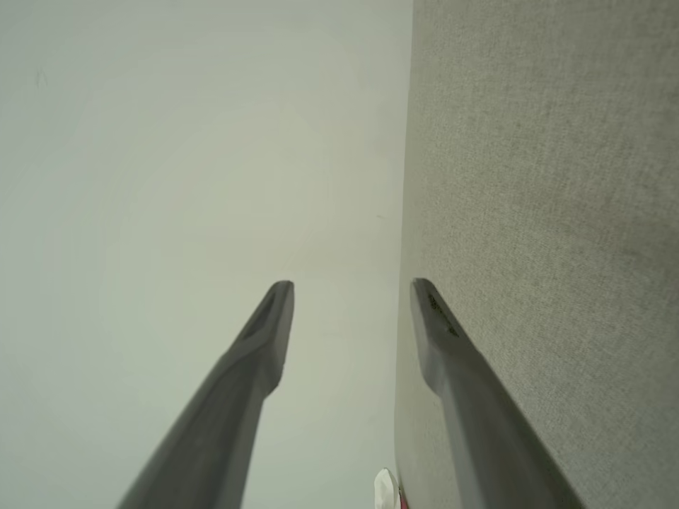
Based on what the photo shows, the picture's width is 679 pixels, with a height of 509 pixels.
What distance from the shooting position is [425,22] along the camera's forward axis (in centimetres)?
32.0

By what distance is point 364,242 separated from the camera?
23.51 inches

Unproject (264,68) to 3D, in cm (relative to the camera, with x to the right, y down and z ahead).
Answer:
(-11.1, -28.0, 54.2)

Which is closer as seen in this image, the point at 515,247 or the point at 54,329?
the point at 515,247

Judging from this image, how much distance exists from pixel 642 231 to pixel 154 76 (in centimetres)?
61.9

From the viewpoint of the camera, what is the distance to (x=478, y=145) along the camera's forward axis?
8.64 inches

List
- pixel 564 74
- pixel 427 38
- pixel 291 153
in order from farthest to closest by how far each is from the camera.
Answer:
pixel 291 153, pixel 427 38, pixel 564 74

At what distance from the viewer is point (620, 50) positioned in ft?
0.383

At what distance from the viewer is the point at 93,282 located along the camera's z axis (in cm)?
58.5

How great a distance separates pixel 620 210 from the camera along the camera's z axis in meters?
0.121

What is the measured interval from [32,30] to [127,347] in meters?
0.494

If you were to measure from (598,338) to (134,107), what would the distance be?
2.076 ft

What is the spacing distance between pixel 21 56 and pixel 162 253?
13.16 inches

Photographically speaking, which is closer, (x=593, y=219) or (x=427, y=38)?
(x=593, y=219)

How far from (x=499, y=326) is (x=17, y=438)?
2.905 ft

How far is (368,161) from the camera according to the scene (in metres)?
0.566

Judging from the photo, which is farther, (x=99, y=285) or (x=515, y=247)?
(x=99, y=285)

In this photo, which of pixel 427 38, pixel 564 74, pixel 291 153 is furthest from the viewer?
pixel 291 153

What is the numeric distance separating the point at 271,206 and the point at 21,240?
39.4 centimetres

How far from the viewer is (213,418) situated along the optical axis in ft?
0.217

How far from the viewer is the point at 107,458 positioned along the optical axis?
0.659 metres

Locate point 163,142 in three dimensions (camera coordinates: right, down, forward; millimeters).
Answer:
(-265, -169, 548)

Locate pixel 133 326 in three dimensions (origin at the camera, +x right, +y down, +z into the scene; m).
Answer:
(-0.355, 0.124, 0.604)
